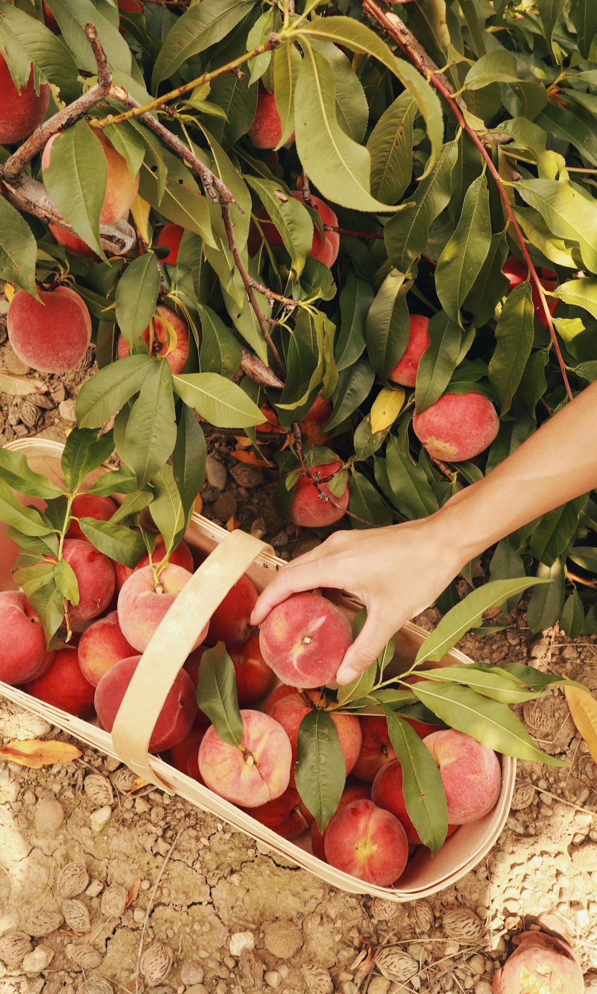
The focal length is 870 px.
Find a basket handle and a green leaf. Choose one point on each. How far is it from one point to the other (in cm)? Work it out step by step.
Basket handle: pixel (177, 648), depth ≈ 61.9 cm
Green leaf: pixel (480, 721), depth ≈ 64.1 cm
Difference across the image ≈ 22.7 cm
Depth difference = 64.1 − 61.9 = 2.2 cm
Straight-line distance = √(difference across the image² + depth difference²) = √(22.7² + 2.2²) = 22.8 cm
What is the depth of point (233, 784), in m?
0.672
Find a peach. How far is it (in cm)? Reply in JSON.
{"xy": [305, 639], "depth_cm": 65.9}
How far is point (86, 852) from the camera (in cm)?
82.6
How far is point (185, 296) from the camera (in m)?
0.664
